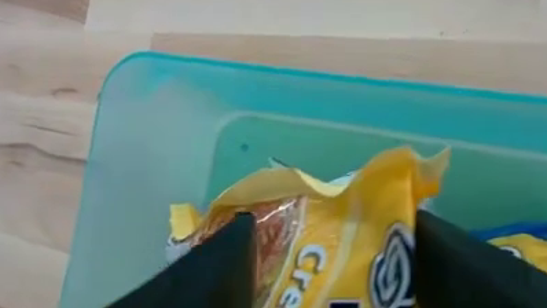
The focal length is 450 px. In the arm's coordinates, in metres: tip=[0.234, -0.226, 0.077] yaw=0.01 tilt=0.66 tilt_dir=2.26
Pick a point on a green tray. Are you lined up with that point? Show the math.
Green tray: at (157, 162)
Where the gripper would land if lowered straight down: (412, 231)
Gap right in the picture ~ -0.131 m
Gap up in the picture ~ 0.033 m
Picture right, in the arm's axes = (cos(yaw), sin(yaw)) = (cos(0.01), sin(0.01)) = (1.000, 0.010)
Picture up, in the arm's axes = (-sin(yaw), cos(yaw)) = (-0.010, 1.000)
Move = gap right * picture right + gap up * picture up = -0.131 * (1.000, 0.010) + 0.033 * (-0.010, 1.000) = (-0.131, 0.032) m
Goal = tip + move = (0.234, -0.226) + (-0.131, 0.032) = (0.103, -0.194) m
Length of the move = sqrt((-0.131)**2 + 0.032**2) = 0.135 m
Lined up (within 0.02 m)? 0.135 >= 0.02, so no
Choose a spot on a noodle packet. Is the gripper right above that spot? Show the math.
Noodle packet: at (336, 307)
Where the gripper would land if lowered straight down: (412, 231)
Gap right in the picture ~ 0.002 m
Gap up in the picture ~ -0.016 m
Picture right, in the arm's axes = (cos(yaw), sin(yaw)) = (cos(0.01), sin(0.01)) = (1.000, 0.010)
Picture up, in the arm's axes = (-sin(yaw), cos(yaw)) = (-0.010, 1.000)
Move = gap right * picture right + gap up * picture up = 0.002 * (1.000, 0.010) + (-0.016) * (-0.010, 1.000) = (0.002, -0.016) m
Goal = tip + move = (0.234, -0.226) + (0.002, -0.016) = (0.236, -0.242) m
Length of the move = sqrt(0.002**2 + (-0.016)**2) = 0.016 m
Lined up (within 0.02 m)? 0.016 < 0.02, so yes
